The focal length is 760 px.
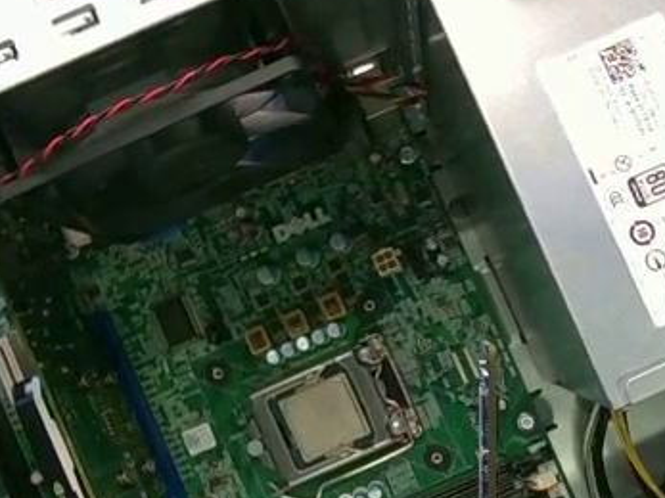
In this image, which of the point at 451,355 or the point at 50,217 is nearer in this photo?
the point at 50,217

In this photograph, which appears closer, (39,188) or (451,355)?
(39,188)

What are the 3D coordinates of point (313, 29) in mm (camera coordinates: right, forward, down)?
(-5, 245, -67)

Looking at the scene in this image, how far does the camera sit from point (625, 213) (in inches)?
7.70

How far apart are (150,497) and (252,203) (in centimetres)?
13.4

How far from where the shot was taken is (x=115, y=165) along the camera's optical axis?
24.1 centimetres

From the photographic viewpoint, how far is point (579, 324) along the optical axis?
0.194 metres

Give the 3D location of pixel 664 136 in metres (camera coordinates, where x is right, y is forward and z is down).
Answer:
(0.089, 0.196, -0.030)

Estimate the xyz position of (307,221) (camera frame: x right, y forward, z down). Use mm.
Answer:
(-10, 351, -12)

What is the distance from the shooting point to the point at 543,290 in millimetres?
230

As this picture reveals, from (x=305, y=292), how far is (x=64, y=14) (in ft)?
0.562

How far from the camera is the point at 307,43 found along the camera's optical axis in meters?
0.246

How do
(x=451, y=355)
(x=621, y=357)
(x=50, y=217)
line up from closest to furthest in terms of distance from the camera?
1. (x=621, y=357)
2. (x=50, y=217)
3. (x=451, y=355)

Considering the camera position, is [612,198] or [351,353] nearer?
[612,198]

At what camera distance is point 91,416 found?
30.3cm

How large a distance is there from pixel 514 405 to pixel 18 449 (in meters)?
0.222

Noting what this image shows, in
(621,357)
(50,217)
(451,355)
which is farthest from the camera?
(451,355)

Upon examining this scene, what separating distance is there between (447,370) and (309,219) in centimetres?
9.2

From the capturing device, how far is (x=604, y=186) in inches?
7.77

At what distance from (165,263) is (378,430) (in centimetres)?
12.2

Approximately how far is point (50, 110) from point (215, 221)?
0.144 m

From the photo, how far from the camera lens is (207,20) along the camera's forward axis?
213mm

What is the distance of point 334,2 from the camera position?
236 mm
